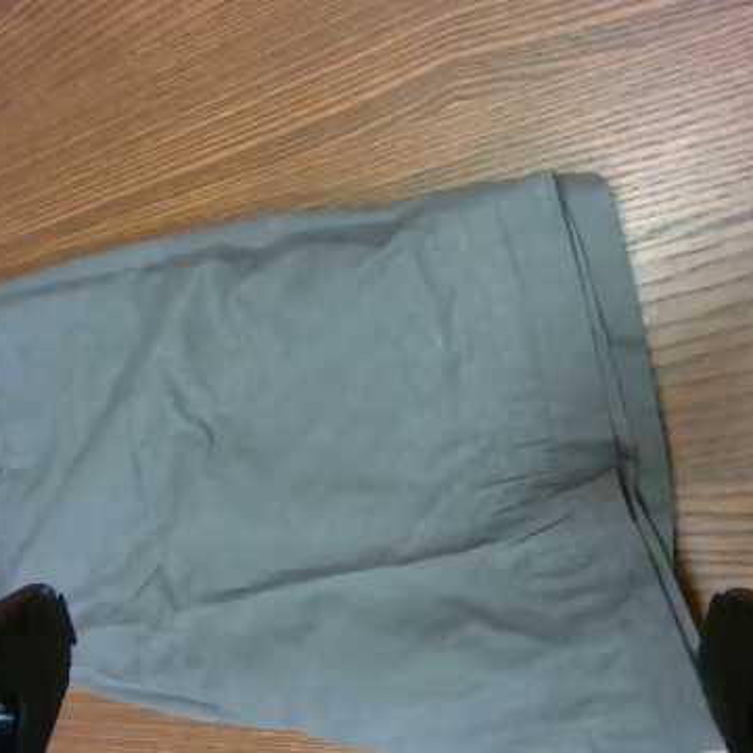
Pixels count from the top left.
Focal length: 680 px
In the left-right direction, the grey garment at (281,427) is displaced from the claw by 6 cm to the left.
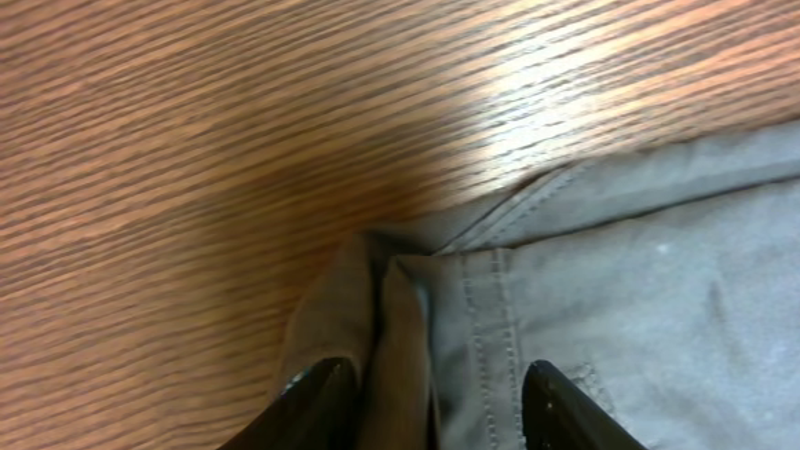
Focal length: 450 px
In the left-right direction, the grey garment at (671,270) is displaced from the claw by 7 cm to the right.
